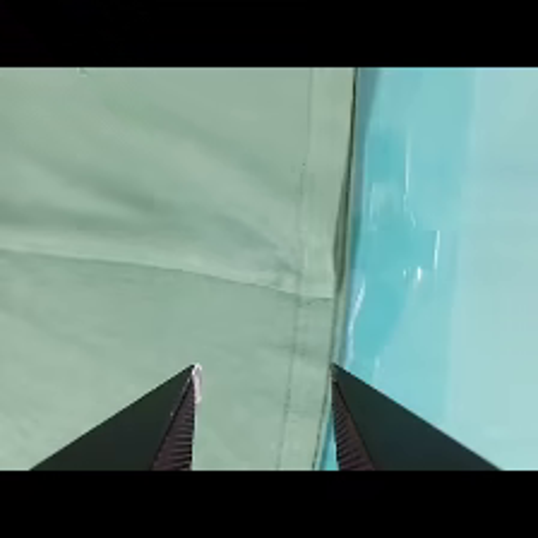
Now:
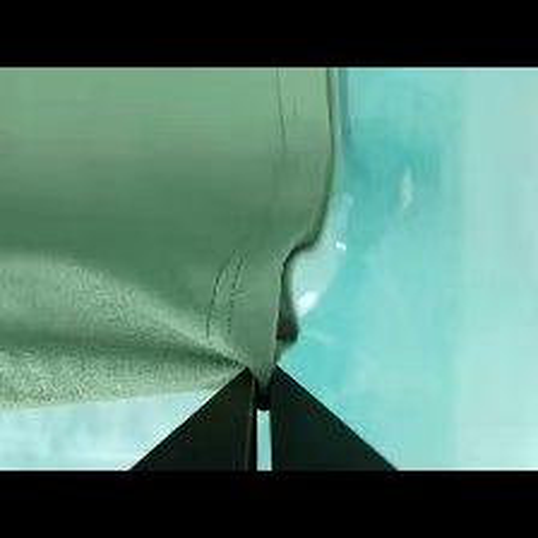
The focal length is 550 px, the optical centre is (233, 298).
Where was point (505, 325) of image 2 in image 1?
out of view
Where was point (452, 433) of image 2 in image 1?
out of view
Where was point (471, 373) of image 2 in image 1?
out of view
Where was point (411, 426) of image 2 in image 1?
out of view
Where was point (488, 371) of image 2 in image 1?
out of view
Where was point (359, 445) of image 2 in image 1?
on the gripper
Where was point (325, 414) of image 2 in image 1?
on the gripper
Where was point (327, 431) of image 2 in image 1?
on the gripper
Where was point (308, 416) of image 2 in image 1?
on the gripper
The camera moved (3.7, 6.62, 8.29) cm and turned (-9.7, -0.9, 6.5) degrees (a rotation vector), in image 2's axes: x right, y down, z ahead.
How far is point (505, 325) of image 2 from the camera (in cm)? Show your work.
Same point in image 1: out of view, so can't triangulate
Depth: about 30.4 cm
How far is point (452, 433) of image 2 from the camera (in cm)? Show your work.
Same point in image 1: out of view, so can't triangulate
Depth: about 34.0 cm
